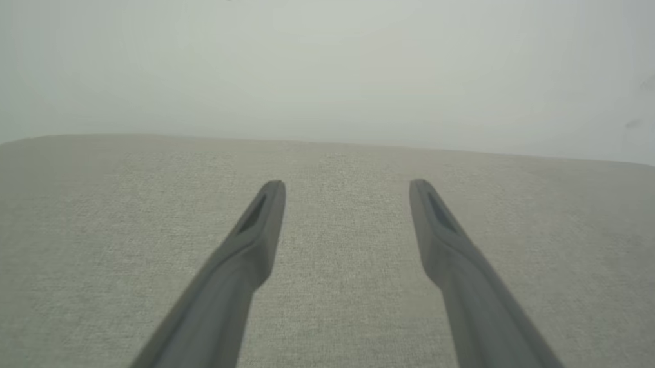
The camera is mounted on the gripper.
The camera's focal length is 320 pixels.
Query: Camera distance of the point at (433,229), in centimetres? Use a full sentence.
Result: The point at (433,229) appears at a camera distance of 8.1 centimetres.
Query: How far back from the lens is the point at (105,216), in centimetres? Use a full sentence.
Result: The z-distance from the camera to the point at (105,216) is 29.3 centimetres.
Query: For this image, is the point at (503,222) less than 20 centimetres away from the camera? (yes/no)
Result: no
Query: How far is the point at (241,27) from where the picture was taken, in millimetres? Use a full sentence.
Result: The range from the camera to the point at (241,27) is 518 millimetres.
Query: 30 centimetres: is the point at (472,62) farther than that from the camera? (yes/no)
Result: yes
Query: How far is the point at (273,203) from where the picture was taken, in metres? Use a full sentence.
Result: The z-distance from the camera to the point at (273,203) is 0.094 metres.
